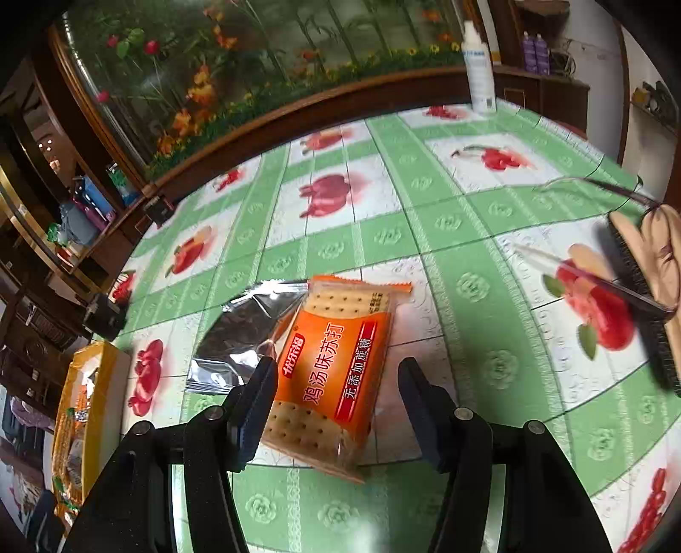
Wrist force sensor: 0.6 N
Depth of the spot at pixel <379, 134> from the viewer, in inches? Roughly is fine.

14

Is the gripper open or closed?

The gripper is open, with a gap between its two black fingers.

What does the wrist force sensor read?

0.6 N

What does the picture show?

It shows a robot gripper over a fruit-patterned tablecloth, with a pack of crackers and a silver foil pack in front of it.

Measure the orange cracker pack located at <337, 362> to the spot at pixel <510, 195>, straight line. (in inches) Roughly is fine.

8

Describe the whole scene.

A black two-fingered gripper reaches over a table covered with a green and white cloth printed with red fruit. An orange pack of crackers and a silver foil pack lie in front of it, with a yellow box to the left and a white bottle at the far end. Behind the table is a wood-framed panel showing plants and flowers.

